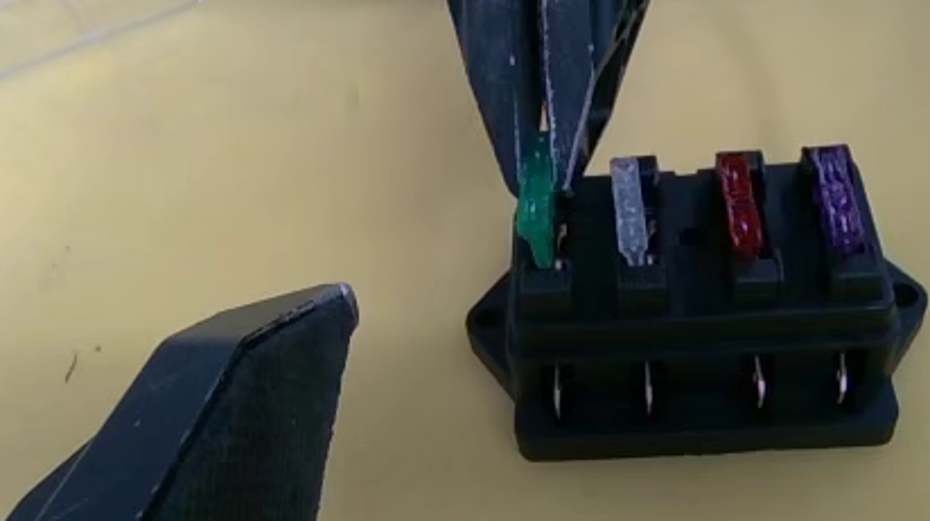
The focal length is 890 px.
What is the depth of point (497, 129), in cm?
13.6
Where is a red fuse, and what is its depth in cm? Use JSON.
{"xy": [734, 168], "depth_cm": 14.4}
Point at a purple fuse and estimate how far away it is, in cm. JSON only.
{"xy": [834, 168], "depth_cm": 14.8}
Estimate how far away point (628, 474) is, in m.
0.150
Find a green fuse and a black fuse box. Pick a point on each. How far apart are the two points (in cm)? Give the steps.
Green fuse: at (538, 172), depth ≈ 13.7 cm
Black fuse box: at (707, 348), depth ≈ 13.9 cm
Offset across the image ≈ 3.8 cm
Depth offset = 13.9 - 13.7 = 0.2 cm
Straight-line distance = sqrt(offset across the image^2 + depth offset^2) = sqrt(3.8^2 + 0.2^2) = 3.8 cm
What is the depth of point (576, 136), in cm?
13.4
